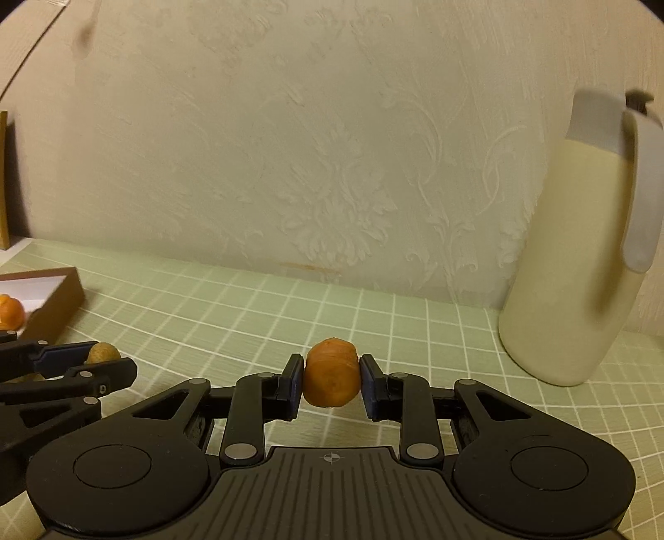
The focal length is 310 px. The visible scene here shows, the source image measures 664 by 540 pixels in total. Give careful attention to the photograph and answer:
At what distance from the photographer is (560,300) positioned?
210mm

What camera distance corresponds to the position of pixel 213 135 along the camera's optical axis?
0.330 metres

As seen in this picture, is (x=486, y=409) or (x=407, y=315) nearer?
(x=486, y=409)

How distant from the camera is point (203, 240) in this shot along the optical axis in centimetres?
40.8

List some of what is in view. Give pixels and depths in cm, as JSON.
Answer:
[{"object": "orange fruit", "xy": [331, 373], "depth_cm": 12.7}]

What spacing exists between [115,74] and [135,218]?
241 mm

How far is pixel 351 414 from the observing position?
21.9 centimetres

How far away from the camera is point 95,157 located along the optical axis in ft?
1.214

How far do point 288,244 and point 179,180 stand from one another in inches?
7.02

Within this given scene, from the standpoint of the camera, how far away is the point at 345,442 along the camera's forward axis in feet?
0.652

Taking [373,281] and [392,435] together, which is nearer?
[392,435]

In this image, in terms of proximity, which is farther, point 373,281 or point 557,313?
point 373,281

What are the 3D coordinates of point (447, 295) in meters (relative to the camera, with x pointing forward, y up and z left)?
(0.372, -0.010, -0.144)

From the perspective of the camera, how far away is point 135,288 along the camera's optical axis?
0.338 metres

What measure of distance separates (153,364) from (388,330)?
22.9 centimetres

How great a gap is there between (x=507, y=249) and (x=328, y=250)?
21.8 cm

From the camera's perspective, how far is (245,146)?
13.05 inches

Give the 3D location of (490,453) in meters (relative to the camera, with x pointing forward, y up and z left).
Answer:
(0.053, -0.035, -0.033)
